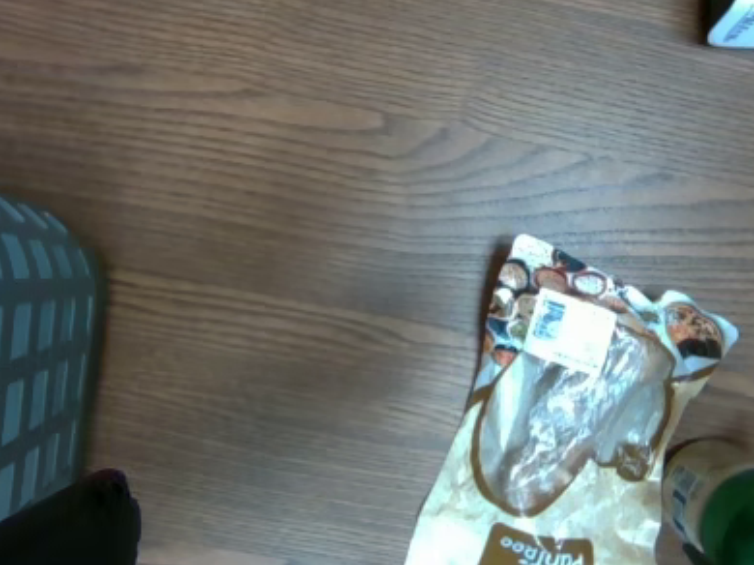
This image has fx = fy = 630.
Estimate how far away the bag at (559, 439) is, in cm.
40.1
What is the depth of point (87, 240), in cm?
37.6
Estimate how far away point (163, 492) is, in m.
0.386
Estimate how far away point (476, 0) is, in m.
0.388
